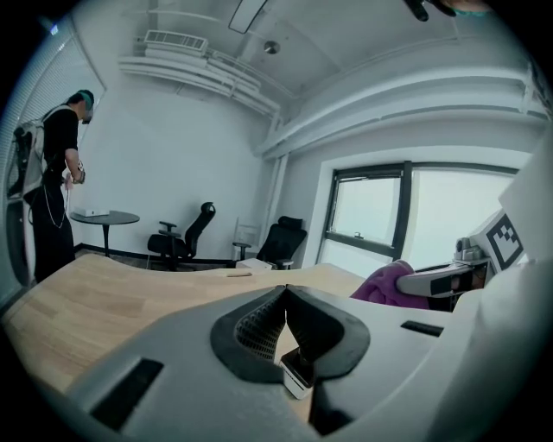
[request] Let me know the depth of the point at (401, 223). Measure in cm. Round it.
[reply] 94
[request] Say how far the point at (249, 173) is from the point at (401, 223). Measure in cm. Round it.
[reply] 220
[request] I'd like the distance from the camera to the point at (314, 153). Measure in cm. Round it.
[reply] 164
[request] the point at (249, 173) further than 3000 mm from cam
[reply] no
